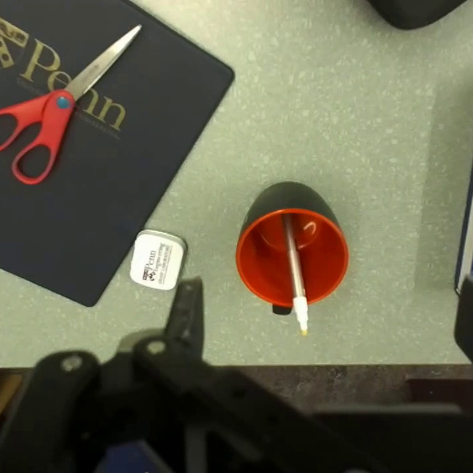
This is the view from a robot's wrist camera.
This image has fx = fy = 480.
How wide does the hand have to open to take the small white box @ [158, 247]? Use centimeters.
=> 5.0cm
